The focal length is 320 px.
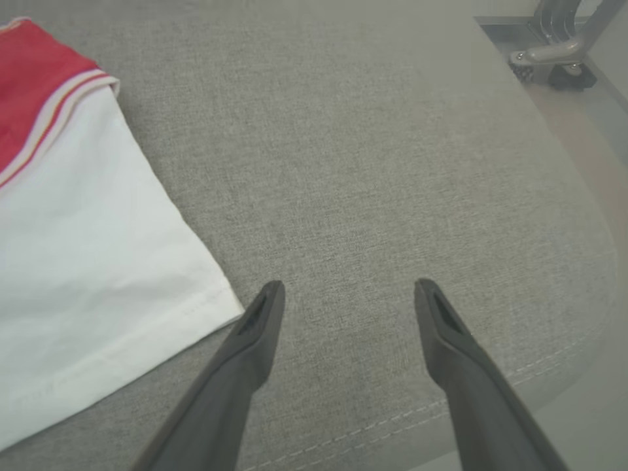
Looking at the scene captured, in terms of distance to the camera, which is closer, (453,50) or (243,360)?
(243,360)

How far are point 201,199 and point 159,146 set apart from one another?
36 millimetres

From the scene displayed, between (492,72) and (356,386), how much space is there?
0.754ft

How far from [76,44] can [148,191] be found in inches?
4.30

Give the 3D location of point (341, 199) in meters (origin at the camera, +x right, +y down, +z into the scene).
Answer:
(0.013, -0.017, 0.158)

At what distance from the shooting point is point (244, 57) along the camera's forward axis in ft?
0.643

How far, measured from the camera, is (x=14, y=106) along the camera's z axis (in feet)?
0.542

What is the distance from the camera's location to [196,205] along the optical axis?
15.0cm

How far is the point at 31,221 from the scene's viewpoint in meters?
0.142

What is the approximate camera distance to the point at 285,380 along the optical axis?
0.411 feet

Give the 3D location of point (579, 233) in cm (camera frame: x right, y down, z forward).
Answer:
(15.3, -0.2, 17.1)

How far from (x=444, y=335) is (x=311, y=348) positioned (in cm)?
6.4

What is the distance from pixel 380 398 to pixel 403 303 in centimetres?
4.1

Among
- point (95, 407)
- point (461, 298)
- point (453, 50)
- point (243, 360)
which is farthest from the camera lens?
point (453, 50)

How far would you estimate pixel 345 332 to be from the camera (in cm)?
13.2

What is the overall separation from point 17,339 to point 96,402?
0.039 meters

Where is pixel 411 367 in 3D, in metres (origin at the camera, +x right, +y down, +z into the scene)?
(0.042, 0.056, 0.131)

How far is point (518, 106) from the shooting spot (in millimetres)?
212

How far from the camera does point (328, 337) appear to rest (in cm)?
13.1

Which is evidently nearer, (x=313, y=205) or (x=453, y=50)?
(x=313, y=205)

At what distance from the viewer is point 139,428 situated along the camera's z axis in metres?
0.116

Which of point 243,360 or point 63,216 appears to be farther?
point 63,216

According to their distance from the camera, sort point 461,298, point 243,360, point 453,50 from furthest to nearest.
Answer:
1. point 453,50
2. point 461,298
3. point 243,360
